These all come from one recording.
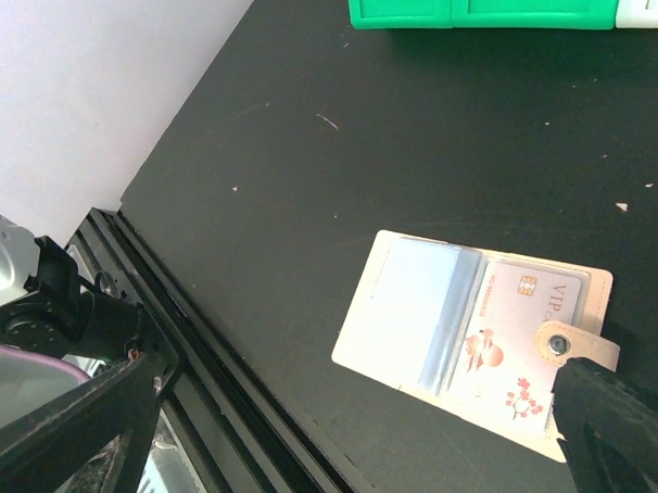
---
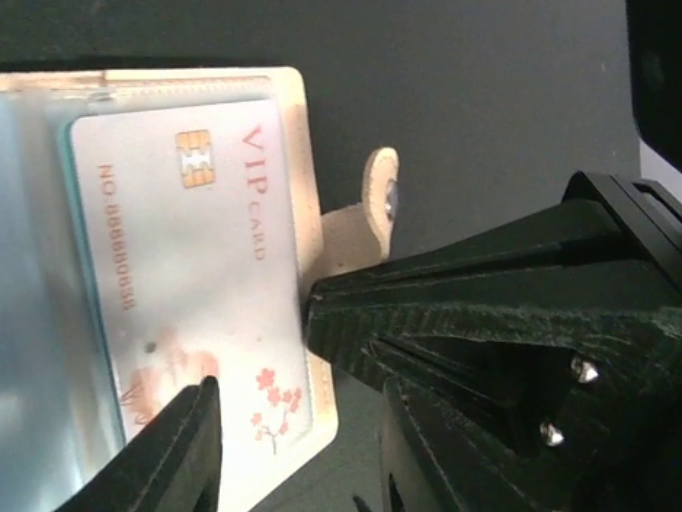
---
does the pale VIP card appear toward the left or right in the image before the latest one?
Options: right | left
right
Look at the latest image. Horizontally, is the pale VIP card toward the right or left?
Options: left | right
left
